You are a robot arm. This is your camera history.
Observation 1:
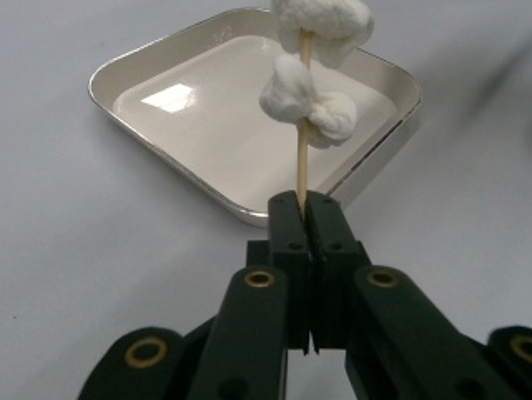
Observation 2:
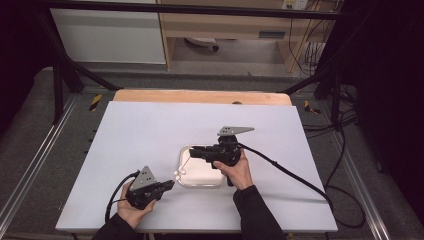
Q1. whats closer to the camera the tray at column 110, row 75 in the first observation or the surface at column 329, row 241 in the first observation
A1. the surface at column 329, row 241 in the first observation

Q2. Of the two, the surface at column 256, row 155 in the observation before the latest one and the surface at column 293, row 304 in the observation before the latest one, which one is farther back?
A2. the surface at column 256, row 155 in the observation before the latest one

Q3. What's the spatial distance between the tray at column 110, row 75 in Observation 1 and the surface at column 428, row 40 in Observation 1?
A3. 243mm

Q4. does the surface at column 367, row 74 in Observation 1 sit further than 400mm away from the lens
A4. no

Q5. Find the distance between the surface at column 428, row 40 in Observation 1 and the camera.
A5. 291mm

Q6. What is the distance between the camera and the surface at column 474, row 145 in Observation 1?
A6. 213mm

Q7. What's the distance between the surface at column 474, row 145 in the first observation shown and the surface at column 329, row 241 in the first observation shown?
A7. 174mm

